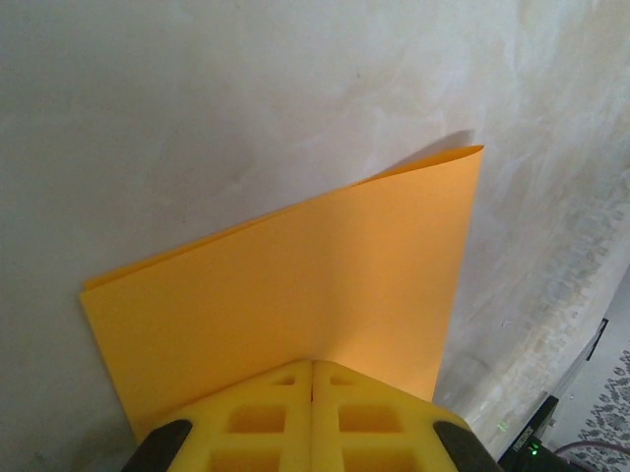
How far from the camera would you say the surface at (x=471, y=355) is? around 180 mm
What depth does the camera see the surface at (x=432, y=409) at? around 68 mm
From this vantage point, how far off is the surface at (x=609, y=112)? around 183 mm
What is the distance between the camera and the surface at (x=349, y=301)? around 91 mm
How far is the surface at (x=479, y=187) from where the picture was taken? around 119 mm
I'd like to know the distance between the surface at (x=432, y=409) and the surface at (x=349, y=301). around 31 mm
I'd like to know the distance between the surface at (x=556, y=22) and the surface at (x=479, y=187). around 52 mm
